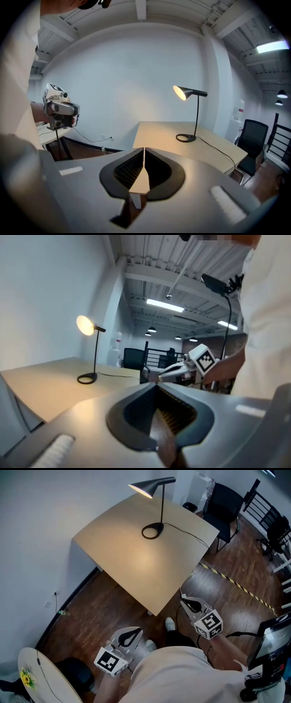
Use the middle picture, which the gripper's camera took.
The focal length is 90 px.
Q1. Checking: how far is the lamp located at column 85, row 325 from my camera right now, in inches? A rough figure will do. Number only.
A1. 20

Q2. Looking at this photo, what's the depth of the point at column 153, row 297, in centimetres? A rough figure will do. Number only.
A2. 288

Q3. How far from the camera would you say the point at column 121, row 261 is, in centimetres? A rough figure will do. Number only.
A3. 123

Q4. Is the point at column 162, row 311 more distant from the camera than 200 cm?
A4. yep

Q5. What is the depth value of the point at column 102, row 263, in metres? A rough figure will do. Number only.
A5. 0.97

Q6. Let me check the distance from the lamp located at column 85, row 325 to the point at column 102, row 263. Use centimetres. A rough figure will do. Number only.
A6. 138

